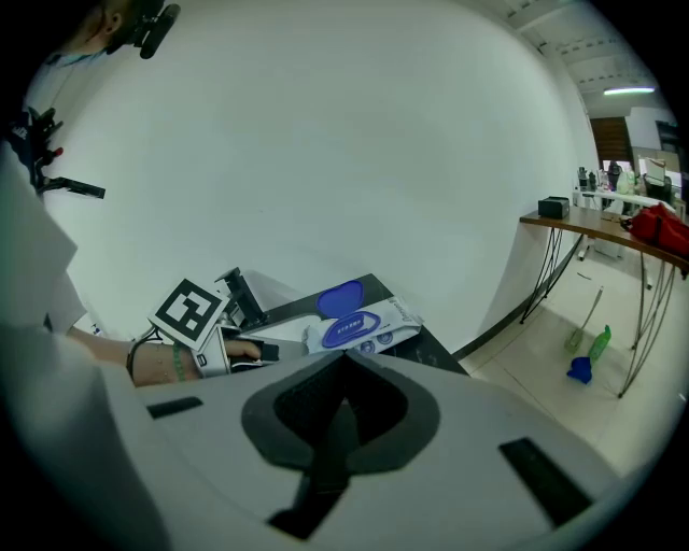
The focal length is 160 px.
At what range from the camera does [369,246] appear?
19.99 inches

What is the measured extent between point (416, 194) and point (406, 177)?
6.4cm

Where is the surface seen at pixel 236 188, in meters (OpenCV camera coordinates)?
(-0.312, -0.243, 0.383)

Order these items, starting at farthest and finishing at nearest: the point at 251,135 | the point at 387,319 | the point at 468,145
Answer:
the point at 468,145 → the point at 251,135 → the point at 387,319

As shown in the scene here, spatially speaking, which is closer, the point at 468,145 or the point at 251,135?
the point at 251,135

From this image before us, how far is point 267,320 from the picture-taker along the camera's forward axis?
1.521 feet

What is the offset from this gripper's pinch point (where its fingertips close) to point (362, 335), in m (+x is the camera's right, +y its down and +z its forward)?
(0.032, 0.040, 0.130)

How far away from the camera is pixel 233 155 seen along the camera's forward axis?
349 mm

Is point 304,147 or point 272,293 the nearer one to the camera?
point 304,147

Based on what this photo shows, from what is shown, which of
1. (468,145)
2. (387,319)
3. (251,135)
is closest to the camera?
(387,319)

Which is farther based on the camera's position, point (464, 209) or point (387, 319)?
point (464, 209)

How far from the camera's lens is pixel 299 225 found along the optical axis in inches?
17.80

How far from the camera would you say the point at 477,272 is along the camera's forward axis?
634mm

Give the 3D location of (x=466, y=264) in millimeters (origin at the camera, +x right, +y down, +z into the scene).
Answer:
(519, -41, 604)

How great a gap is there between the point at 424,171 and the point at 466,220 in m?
0.26

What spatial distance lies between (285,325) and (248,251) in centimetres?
24.9

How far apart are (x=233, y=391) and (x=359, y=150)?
55.4 centimetres

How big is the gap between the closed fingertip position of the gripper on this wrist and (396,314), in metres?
0.17

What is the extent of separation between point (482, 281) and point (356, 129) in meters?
0.84

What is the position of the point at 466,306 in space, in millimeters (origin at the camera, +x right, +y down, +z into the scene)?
(607, 163, 698)

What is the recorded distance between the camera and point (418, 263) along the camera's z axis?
1.822ft

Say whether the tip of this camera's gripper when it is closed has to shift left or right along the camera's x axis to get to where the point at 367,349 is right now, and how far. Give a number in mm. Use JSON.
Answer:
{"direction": "right", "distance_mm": 40}

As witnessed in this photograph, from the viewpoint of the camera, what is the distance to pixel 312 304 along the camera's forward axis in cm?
47.9

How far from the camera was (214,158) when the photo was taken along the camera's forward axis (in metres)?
0.34

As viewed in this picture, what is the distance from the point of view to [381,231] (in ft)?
1.64

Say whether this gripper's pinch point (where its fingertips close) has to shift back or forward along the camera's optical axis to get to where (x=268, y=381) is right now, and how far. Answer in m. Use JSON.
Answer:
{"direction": "back", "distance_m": 0.043}

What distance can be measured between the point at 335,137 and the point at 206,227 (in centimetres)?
47.0
